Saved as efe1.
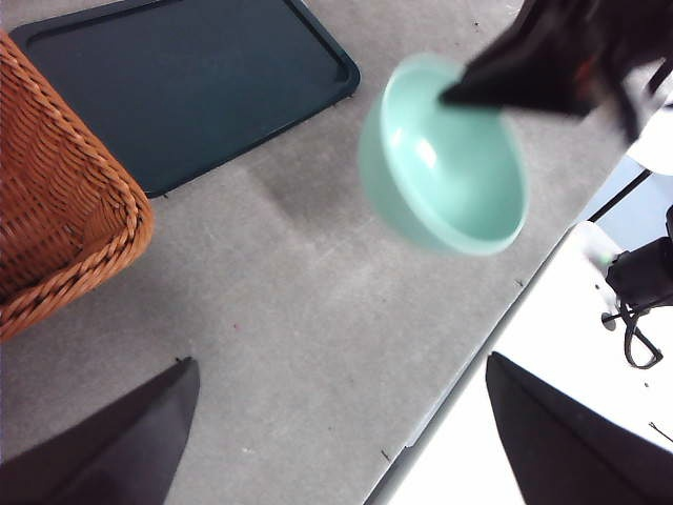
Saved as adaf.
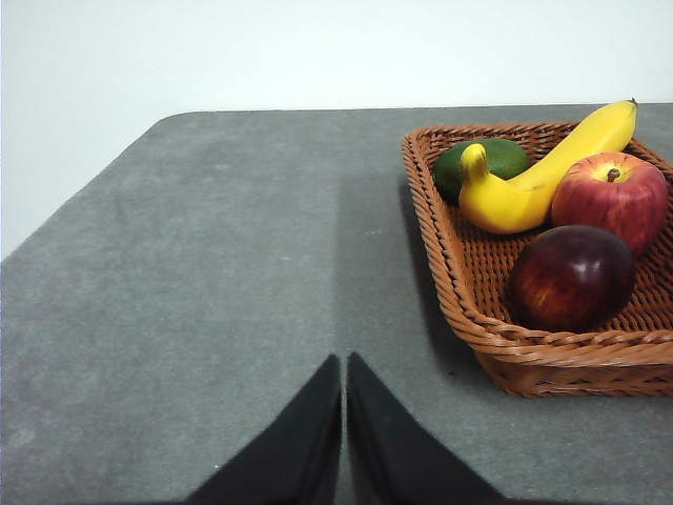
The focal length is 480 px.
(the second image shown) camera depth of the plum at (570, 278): 25.4cm
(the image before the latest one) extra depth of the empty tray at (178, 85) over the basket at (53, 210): 8.6cm
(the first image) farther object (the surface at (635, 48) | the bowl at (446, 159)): the bowl at (446, 159)
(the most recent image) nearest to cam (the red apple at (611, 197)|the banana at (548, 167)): the red apple
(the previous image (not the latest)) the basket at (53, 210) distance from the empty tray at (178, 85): 14.9cm
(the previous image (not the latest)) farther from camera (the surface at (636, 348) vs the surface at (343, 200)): the surface at (636, 348)
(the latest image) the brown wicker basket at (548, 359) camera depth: 20.4cm
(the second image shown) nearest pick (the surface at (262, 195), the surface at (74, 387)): the surface at (74, 387)
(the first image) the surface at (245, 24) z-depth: 45.3cm
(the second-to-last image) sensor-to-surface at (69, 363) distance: 28.9cm
